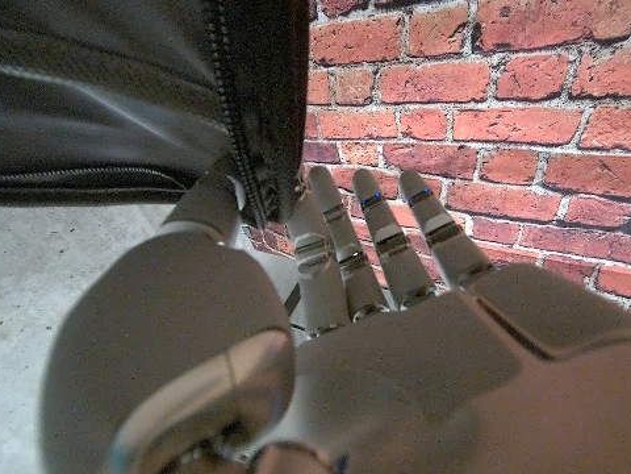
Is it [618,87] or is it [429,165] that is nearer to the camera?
[618,87]

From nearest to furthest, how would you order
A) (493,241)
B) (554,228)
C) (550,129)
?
(550,129) → (554,228) → (493,241)

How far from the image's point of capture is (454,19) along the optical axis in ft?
1.41

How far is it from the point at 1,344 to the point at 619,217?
1307 millimetres

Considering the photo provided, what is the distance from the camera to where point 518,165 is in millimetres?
493

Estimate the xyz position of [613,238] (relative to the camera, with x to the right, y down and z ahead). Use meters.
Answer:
(0.527, 0.003, 0.483)

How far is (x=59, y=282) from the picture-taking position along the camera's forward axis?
0.82 metres

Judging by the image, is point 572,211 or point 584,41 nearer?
point 584,41

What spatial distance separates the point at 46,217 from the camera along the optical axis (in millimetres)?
779

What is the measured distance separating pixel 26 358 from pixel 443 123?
3.618ft

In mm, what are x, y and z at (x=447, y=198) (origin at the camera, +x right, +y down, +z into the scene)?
(279, -75, 600)

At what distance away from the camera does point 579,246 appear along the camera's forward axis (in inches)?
20.42

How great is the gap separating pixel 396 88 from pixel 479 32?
0.14 m

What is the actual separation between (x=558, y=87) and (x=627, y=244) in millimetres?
293

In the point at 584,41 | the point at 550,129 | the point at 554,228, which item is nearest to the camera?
the point at 584,41

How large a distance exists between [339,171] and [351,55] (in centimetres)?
24.2

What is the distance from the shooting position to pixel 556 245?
0.54m

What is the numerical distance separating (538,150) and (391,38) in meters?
0.30

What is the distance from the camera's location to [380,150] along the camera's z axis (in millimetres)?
628

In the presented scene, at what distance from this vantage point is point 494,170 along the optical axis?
0.52 metres

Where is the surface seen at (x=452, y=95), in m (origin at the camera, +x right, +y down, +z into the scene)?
(0.234, -0.220, 0.486)

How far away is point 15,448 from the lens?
0.79 m

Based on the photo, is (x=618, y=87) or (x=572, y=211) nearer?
(x=618, y=87)
